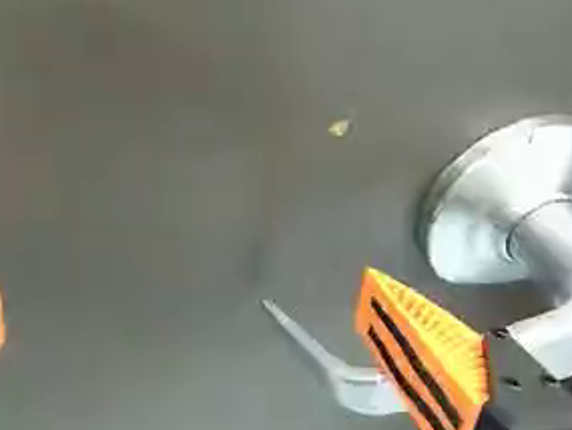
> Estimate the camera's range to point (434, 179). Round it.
23 centimetres
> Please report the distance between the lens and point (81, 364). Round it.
23 centimetres
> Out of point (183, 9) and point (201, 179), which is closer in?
point (183, 9)
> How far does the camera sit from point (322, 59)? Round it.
18 centimetres
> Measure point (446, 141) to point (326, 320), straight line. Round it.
10 centimetres
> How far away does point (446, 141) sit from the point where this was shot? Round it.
22 centimetres
